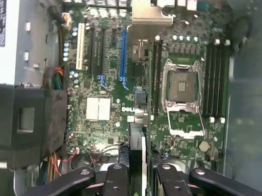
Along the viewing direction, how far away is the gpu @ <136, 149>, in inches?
about 5.1 inches
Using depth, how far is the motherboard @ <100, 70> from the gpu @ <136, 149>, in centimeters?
about 25.1 centimeters
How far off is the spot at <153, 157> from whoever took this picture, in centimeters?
about 12.9 centimeters
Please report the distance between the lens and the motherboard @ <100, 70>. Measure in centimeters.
about 35.8 centimeters
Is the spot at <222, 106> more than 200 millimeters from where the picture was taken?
yes
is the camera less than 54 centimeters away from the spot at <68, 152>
yes
